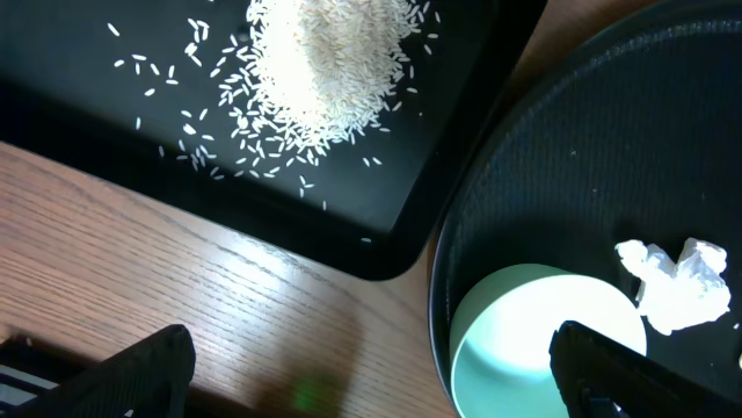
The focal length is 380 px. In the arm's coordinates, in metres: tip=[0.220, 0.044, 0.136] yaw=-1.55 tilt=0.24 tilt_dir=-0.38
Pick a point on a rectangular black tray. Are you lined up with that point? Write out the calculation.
Rectangular black tray: at (73, 100)
Where the gripper would land: (350, 207)
Gap right in the picture ~ -0.156 m
Gap up in the picture ~ 0.064 m
Picture right, in the arm's axes = (cos(yaw), sin(yaw)) = (cos(-1.55), sin(-1.55)) = (0.021, -1.000)
Picture up, in the arm's axes = (-sin(yaw), cos(yaw)) = (1.000, 0.021)
Move = gap right * picture right + gap up * picture up = -0.156 * (0.021, -1.000) + 0.064 * (1.000, 0.021) = (0.061, 0.157) m
Goal = tip + move = (0.220, 0.044) + (0.061, 0.157) = (0.281, 0.201) m
Length of the move = sqrt(0.061**2 + 0.157**2) = 0.168 m
Lined up (within 0.02 m)? 0.168 >= 0.02, so no
